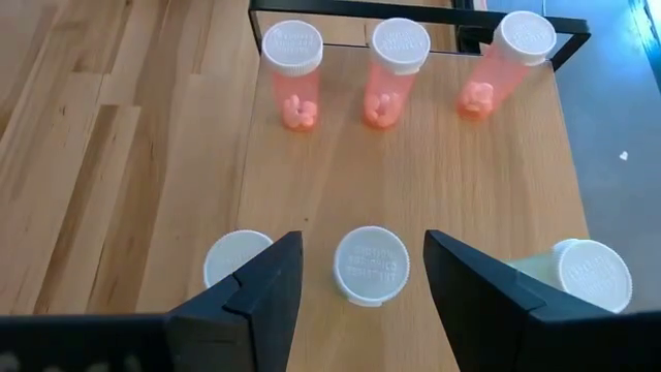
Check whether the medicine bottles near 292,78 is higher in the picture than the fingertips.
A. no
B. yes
B. yes

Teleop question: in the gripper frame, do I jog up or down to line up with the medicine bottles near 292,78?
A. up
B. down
A. up

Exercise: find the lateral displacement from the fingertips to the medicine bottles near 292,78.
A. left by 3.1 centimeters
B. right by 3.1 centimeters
A. left by 3.1 centimeters

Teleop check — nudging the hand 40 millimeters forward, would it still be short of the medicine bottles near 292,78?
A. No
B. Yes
B. Yes

